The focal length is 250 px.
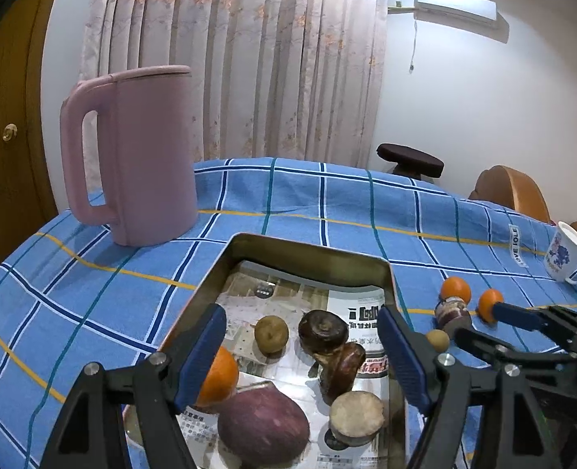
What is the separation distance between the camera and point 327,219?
0.36m

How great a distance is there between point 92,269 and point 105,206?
7.6cm

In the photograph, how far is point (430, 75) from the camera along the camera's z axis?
71.99 inches

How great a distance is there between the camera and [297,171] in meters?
0.38

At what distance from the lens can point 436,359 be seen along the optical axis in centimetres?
6.4

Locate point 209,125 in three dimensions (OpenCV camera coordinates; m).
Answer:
(-0.353, -0.481, 0.992)

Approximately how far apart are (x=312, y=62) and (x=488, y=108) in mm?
1906

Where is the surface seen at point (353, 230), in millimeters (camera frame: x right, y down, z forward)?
(91, -6, 346)

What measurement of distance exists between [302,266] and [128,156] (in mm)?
225

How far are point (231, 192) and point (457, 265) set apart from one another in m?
0.36

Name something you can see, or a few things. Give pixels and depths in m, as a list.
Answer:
- tin (310, 248): 0.228 m

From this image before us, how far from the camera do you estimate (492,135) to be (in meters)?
1.75

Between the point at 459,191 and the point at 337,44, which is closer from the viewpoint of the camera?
the point at 337,44

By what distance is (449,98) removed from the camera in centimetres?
183.8

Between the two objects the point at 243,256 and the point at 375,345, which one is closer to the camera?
the point at 375,345

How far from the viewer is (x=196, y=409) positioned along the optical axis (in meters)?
0.13

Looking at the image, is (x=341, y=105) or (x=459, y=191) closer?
(x=341, y=105)

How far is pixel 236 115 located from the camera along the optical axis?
1097 millimetres
